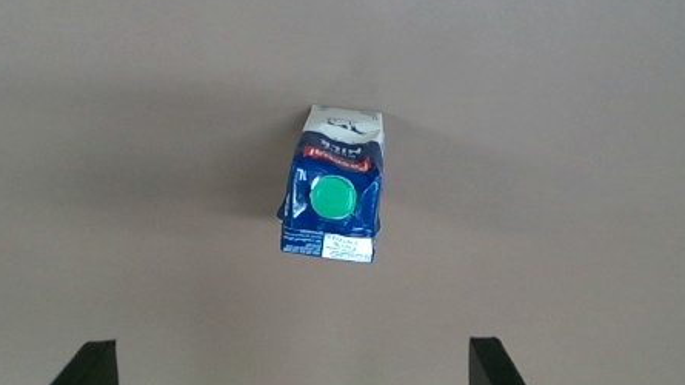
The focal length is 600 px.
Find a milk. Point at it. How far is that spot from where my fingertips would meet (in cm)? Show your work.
Where the fingertips would meet: at (293, 348), depth: about 16.4 cm
Milk: at (333, 205), depth: about 44.5 cm
Ahead = object depth - fingertip depth = 44.5 - 16.4 = 28.1 cm
Right of the fingertips: about 1.1 cm
Down from the fingertips: about -0.5 cm
Straight-line distance = sqrt(ahead^2 + right^2 + down^2) = sqrt(28.1^2 + 1.1^2 + (-0.5)^2) = 28.1 cm
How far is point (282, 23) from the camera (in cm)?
61.9
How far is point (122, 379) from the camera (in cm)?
71.4
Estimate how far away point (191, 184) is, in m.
0.659
